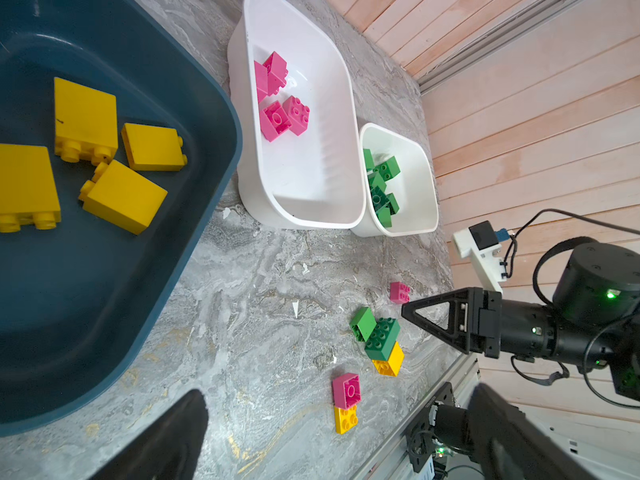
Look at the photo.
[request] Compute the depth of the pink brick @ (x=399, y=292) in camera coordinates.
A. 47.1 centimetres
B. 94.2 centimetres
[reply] A
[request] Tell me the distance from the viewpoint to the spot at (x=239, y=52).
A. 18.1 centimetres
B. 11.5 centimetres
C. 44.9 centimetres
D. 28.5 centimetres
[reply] D
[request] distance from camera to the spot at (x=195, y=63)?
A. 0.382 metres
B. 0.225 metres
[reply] B
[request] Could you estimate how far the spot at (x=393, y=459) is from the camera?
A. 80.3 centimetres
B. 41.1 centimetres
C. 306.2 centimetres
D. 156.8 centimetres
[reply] B
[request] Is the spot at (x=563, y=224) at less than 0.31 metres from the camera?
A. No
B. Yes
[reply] A
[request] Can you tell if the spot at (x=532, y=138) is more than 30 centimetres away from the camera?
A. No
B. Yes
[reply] B
